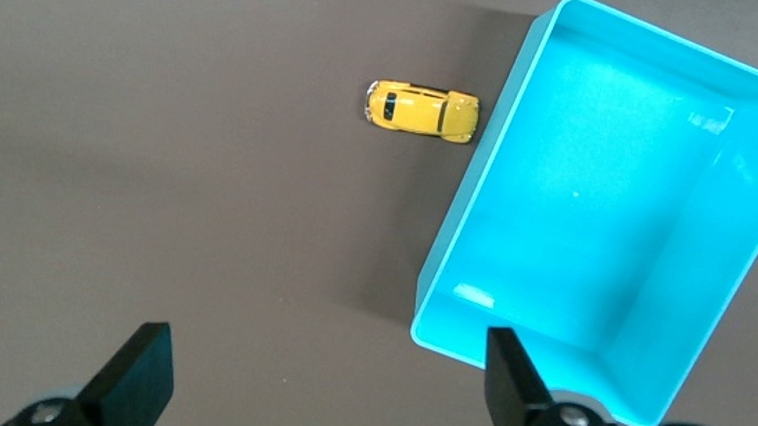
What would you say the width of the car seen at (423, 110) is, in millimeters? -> That'd be about 45 mm.
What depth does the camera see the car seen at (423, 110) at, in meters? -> Roughly 0.505 m from the viewpoint.
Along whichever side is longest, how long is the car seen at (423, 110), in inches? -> I'd guess 4.3 in.
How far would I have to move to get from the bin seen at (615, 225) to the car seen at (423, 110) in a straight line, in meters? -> They're about 0.238 m apart.
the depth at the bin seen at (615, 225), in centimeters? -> About 55.0 cm.
